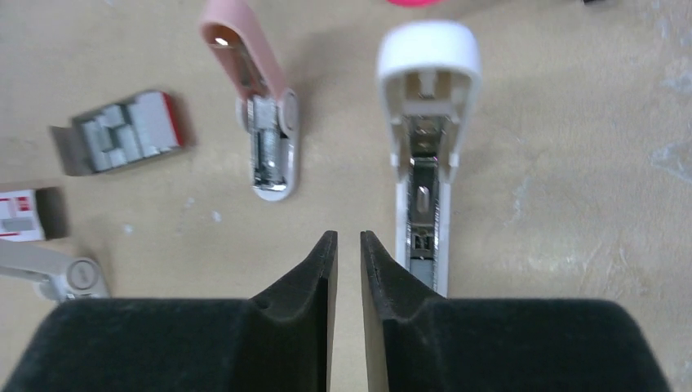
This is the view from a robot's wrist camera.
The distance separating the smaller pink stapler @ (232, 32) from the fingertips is 10.0cm.
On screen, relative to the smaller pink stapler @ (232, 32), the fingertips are lower.
